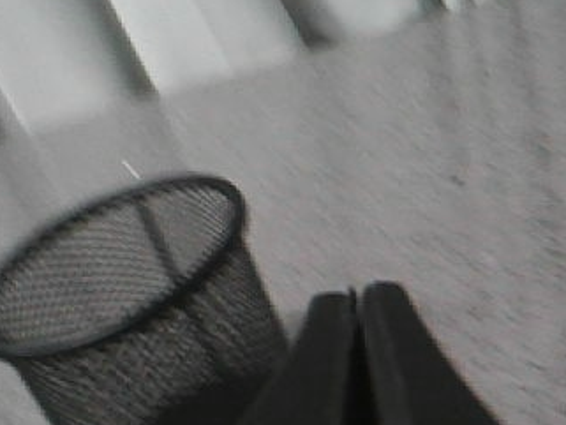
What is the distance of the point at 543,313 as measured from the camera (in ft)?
1.092

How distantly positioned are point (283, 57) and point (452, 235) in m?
0.320

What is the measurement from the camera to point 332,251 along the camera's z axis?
42.2cm

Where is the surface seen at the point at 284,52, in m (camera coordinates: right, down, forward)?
(0.001, -0.130, 0.692)

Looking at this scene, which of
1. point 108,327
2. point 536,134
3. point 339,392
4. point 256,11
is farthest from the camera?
point 256,11

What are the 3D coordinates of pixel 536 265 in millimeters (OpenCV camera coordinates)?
(106, 22, 357)

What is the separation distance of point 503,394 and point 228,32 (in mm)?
440

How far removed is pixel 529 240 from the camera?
1.219 feet

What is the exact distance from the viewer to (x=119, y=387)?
26.1cm

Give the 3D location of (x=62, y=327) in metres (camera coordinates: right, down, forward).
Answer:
(-0.077, 0.039, 0.320)

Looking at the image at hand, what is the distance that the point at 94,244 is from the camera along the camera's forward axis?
32.7 cm

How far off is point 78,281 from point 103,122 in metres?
0.378

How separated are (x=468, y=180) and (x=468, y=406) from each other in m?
0.356

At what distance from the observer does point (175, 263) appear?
13.23 inches

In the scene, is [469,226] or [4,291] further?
[469,226]

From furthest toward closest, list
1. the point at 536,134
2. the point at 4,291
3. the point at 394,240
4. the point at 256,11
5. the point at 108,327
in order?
the point at 256,11 → the point at 536,134 → the point at 394,240 → the point at 4,291 → the point at 108,327

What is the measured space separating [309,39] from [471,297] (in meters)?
0.402

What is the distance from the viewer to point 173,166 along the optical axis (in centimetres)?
56.7

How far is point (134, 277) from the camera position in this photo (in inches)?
13.27

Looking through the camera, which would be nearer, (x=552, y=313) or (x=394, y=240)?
(x=552, y=313)

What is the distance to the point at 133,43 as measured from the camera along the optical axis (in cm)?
70.8

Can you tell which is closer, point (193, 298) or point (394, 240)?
point (193, 298)

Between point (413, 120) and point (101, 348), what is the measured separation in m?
0.302
